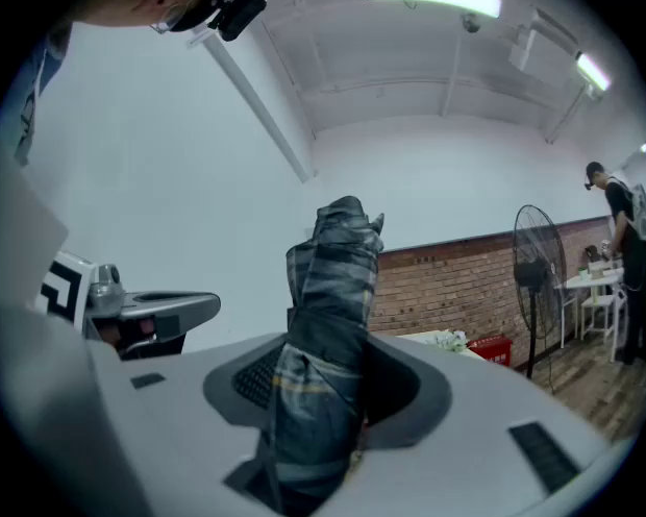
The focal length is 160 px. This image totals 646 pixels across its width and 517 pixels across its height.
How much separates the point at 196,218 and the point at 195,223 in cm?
1.8

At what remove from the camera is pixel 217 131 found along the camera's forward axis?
457 millimetres

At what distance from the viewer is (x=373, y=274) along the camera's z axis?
10.1 cm

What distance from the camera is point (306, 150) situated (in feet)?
4.74

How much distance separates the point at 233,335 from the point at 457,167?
2.17 m

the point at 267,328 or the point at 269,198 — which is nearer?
the point at 267,328

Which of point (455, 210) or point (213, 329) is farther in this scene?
point (455, 210)

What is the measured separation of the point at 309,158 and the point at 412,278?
5.174 ft

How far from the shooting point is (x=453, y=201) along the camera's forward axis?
112.8cm

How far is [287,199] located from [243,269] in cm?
65.5

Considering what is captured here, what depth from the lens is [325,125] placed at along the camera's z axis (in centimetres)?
169.2

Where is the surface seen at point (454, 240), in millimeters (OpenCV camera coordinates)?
(1106, -149, 1091)

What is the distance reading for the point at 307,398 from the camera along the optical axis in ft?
0.24

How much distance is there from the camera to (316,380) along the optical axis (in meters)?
0.08

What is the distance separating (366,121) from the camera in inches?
62.35

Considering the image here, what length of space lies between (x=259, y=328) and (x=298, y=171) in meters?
1.24

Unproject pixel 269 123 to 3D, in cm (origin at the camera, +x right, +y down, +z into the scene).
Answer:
(-34.5, -86.7, 79.5)

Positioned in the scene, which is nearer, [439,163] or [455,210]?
[455,210]

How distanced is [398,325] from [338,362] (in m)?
1.39

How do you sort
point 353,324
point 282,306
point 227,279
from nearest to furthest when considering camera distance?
point 353,324
point 227,279
point 282,306

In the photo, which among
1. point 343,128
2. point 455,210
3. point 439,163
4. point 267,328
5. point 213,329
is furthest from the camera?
point 343,128

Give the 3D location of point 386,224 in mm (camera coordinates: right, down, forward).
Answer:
(536, -287, 1268)

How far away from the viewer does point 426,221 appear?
1.17m
